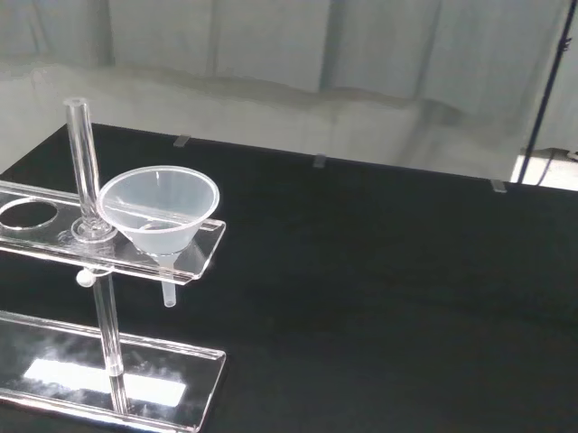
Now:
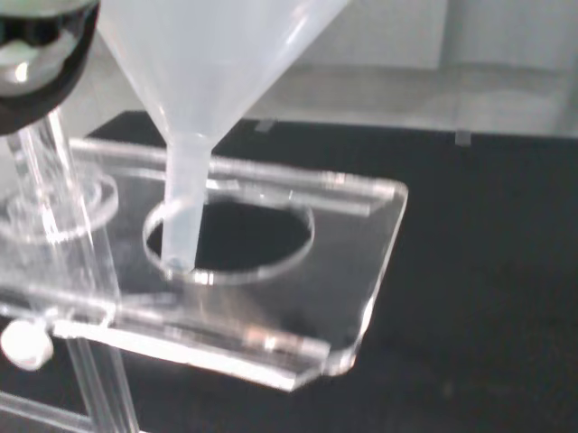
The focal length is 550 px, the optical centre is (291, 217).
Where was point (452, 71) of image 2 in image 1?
[331, 95]
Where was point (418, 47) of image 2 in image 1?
[304, 76]
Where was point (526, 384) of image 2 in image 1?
[312, 318]
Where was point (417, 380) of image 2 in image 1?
[256, 316]
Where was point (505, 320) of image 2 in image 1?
[311, 285]
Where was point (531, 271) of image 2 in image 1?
[334, 256]
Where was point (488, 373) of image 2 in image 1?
[294, 312]
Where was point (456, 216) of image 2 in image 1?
[301, 219]
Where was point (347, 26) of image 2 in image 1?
[250, 55]
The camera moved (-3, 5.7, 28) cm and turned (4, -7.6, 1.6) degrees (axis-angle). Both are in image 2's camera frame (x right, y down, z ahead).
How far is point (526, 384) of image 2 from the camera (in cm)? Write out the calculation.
Match in image 1: (312, 318)
Lens distortion: small
Corrected for the turn = (312, 318) rotated by (-4, 7.6, -1.6) degrees = (390, 358)
Disparity in x = 390 - 526 = -136 px
Pixels from centre = 390 - 291 = 99 px
Depth = (focal length × move right - pixels from centre × move ahead) / disparity = (550 × (-3) - 99 × 28) / (-136) = (-1650 - 2772) / (-136) = -4422 / (-136) = 32.5 cm
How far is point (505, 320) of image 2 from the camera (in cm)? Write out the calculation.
Match in image 1: (311, 285)
Lens distortion: small
Corrected for the turn = (311, 285) rotated by (-4, 7.6, -1.6) degrees = (388, 324)
Disparity in x = 388 - 505 = -117 px
Pixels from centre = 388 - 291 = 97 px
Depth = (focal length × move right - pixels from centre × move ahead) / disparity = (550 × (-3) - 97 × 28) / (-117) = (-1650 - 2716) / (-117) = -4366 / (-117) = 37.3 cm
